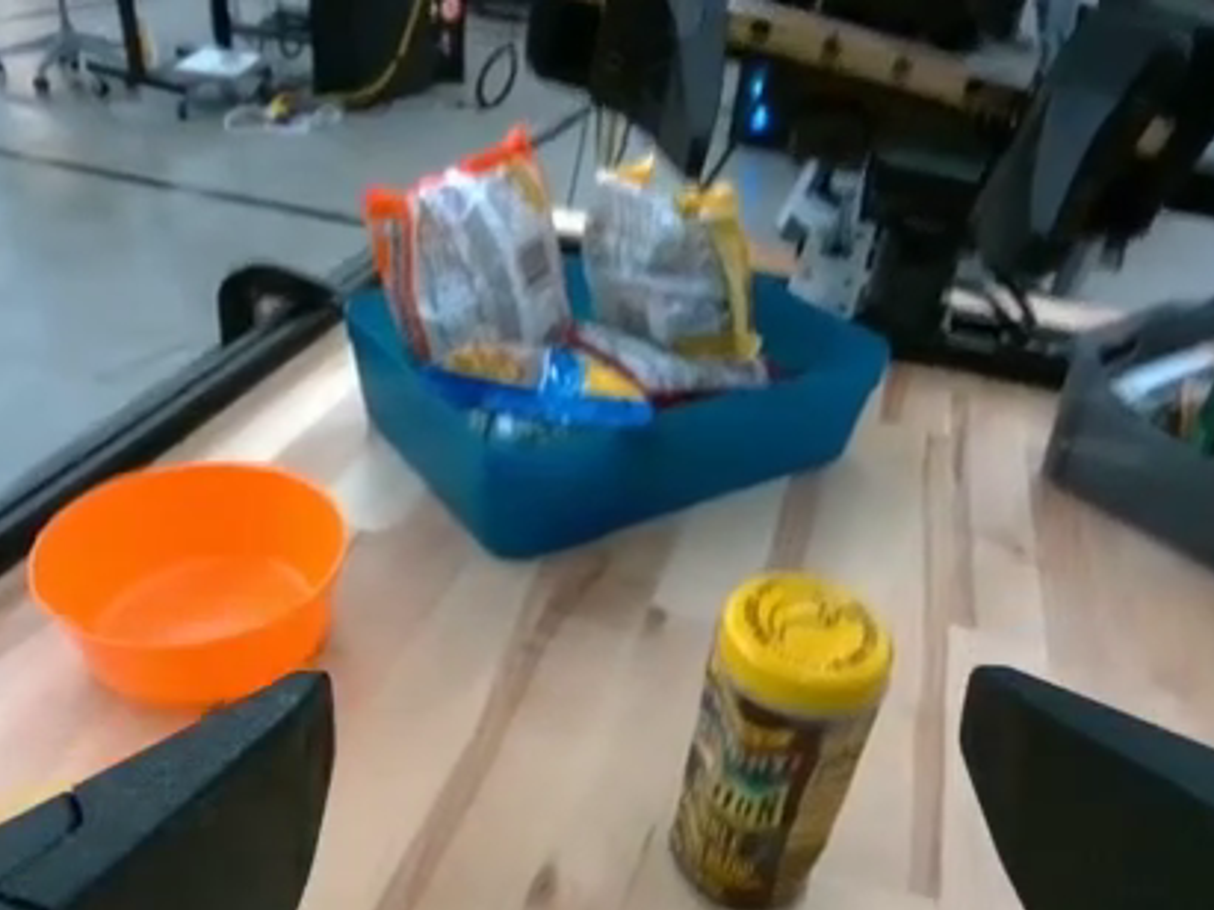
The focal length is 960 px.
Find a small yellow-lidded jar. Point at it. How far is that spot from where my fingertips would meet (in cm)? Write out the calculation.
Where the fingertips would meet: at (652, 708), depth ≈ 11.0 cm
Small yellow-lidded jar: at (801, 648), depth ≈ 25.8 cm
Forward = object depth - fingertip depth = 25.8 - 11.0 = 14.8 cm
Right of the fingertips ≈ 5.4 cm
Down from the fingertips ≈ 1.0 cm
Total distance = sqrt(forward^2 + right^2 + down^2) = sqrt(14.8^2 + 5.4^2 + 1.0^2) = 15.8 cm
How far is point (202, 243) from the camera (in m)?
3.005
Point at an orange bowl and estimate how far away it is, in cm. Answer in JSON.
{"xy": [184, 562], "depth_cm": 42.4}
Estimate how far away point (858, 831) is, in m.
0.343
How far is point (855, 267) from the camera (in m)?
0.664
